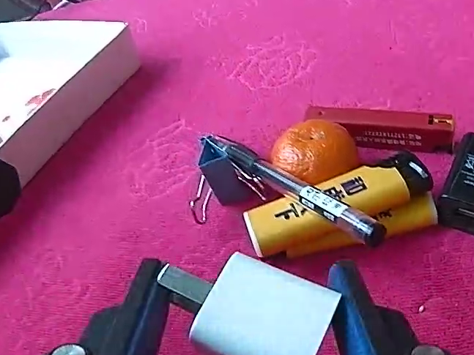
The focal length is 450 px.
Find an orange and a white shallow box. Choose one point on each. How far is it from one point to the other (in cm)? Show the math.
Orange: at (315, 151), depth ≈ 20.0 cm
White shallow box: at (38, 78), depth ≈ 39.4 cm
Gap in the image plane ≈ 24.0 cm
Depth gap = 39.4 − 20.0 = 19.4 cm
Total distance = √(gap in the image plane² + depth gap²) = √(24.0² + 19.4²) = 30.9 cm
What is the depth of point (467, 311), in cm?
15.4
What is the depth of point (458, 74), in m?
0.258
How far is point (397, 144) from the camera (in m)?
0.222
